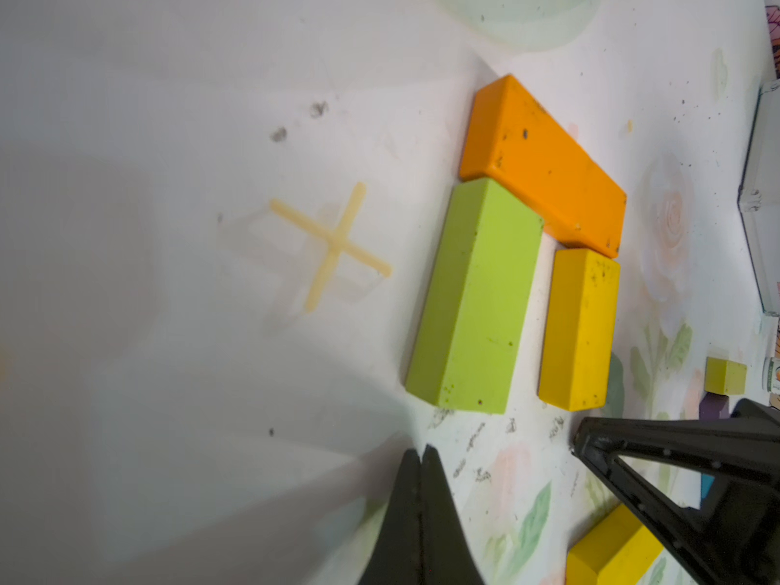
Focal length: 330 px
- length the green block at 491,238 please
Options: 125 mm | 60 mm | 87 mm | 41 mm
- 60 mm
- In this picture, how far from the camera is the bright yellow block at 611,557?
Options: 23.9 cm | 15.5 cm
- 15.5 cm
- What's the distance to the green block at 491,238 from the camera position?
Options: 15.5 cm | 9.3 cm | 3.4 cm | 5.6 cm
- 9.3 cm
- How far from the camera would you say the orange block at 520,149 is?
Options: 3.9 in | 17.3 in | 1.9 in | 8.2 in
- 3.9 in
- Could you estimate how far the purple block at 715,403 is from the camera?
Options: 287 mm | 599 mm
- 287 mm
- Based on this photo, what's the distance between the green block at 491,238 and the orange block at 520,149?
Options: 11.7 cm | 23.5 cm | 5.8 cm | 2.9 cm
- 2.9 cm
